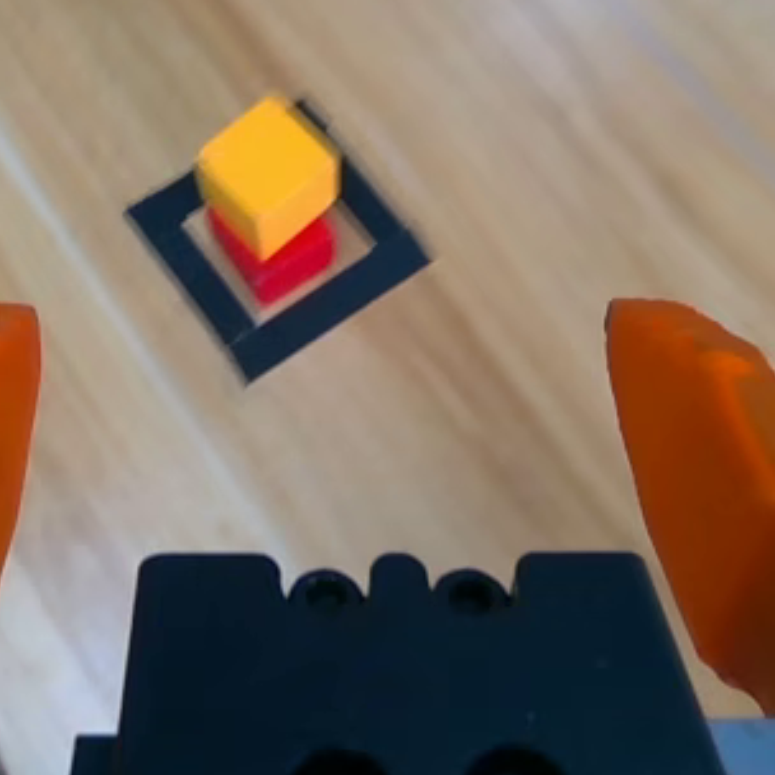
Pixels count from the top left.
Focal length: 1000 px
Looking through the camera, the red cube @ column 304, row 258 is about 16.9 inches away.
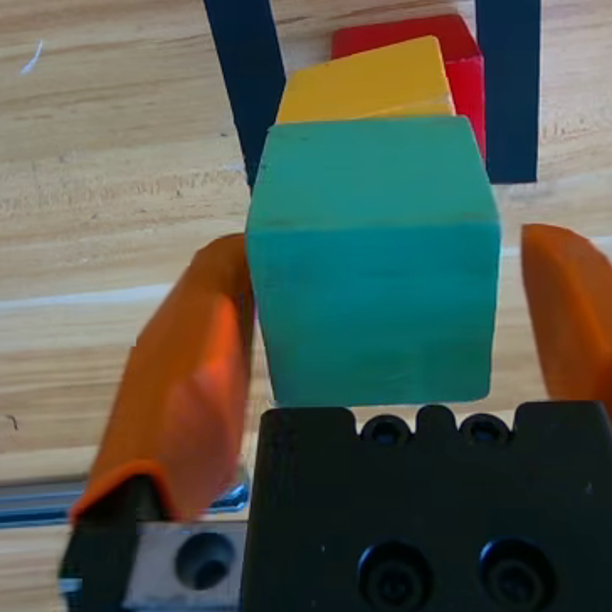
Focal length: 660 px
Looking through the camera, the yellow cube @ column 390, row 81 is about 5.7 inches away.
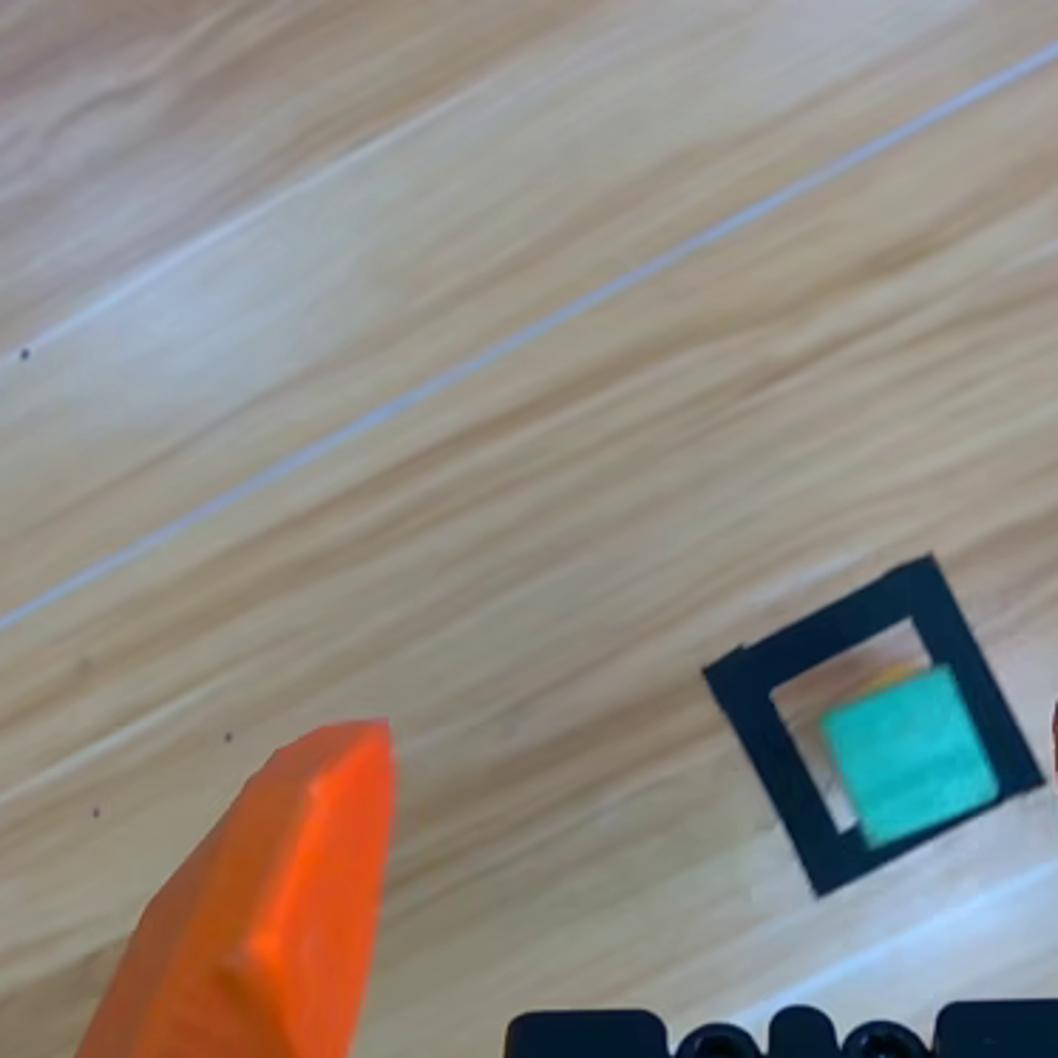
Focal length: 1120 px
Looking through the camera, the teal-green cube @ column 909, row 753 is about 15.7 inches away.
